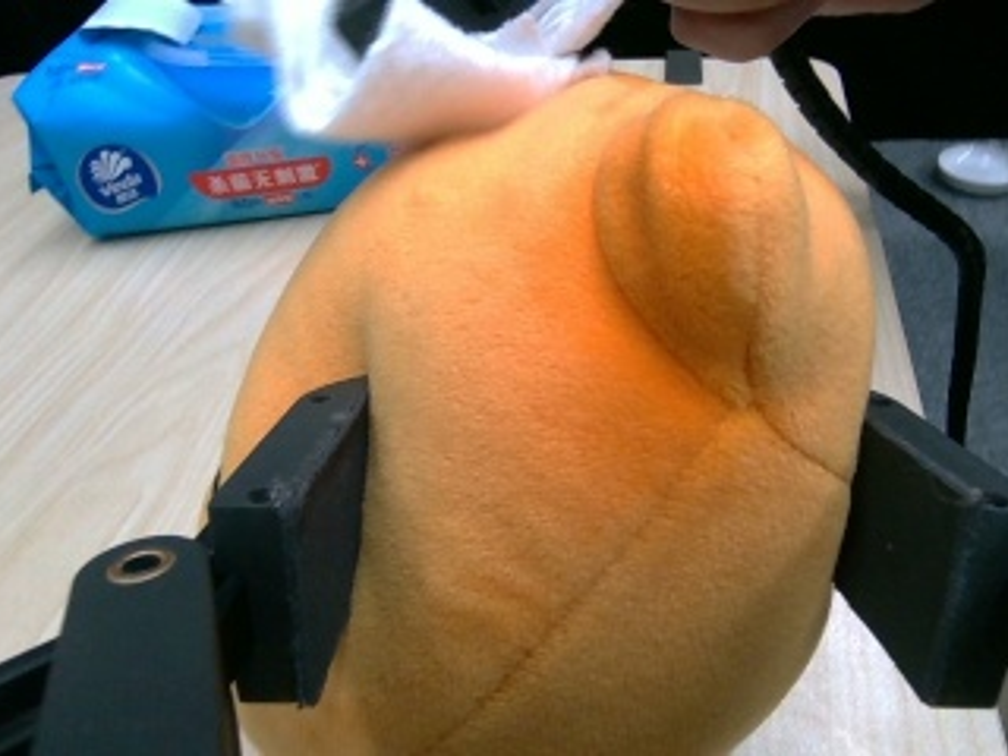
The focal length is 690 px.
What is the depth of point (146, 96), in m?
0.280
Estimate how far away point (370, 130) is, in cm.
9.3
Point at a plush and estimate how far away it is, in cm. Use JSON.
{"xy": [587, 288], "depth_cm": 7.5}
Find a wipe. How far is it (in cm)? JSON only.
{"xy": [439, 83], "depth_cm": 9.3}
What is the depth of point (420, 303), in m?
0.081
